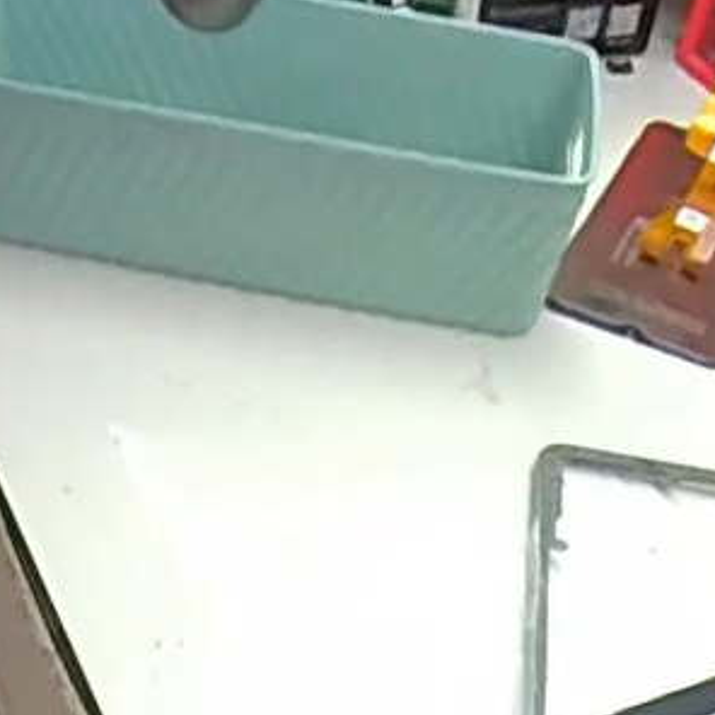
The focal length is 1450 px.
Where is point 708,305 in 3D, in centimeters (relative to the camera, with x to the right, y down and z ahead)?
(12.7, -1.9, 54.3)

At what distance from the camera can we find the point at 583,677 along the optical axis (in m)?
0.402

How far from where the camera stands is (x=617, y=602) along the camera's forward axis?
427mm

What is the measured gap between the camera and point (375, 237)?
1.637ft

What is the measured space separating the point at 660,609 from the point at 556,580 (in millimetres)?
30

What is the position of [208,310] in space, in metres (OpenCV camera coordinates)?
(-0.054, -0.017, 0.520)

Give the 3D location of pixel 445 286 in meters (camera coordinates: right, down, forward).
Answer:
(0.030, -0.025, 0.510)

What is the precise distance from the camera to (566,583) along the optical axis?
43.1cm

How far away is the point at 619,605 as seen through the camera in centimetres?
42.6

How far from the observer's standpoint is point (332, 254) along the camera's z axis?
1.659 ft

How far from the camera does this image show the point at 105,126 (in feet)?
1.557

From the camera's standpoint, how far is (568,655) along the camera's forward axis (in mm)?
406

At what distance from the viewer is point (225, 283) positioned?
0.520 metres

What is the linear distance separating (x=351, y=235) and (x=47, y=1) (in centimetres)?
16.1
